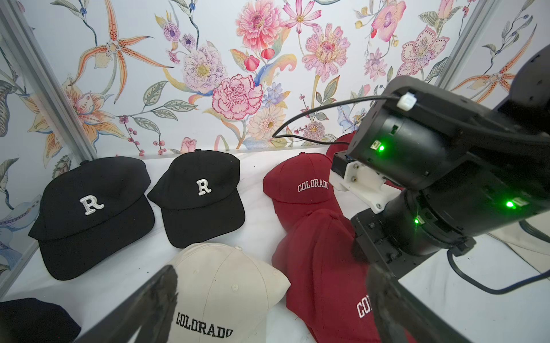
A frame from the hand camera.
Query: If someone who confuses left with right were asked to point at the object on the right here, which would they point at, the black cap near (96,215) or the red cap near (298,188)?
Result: the black cap
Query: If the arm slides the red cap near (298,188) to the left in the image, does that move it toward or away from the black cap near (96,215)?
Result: toward
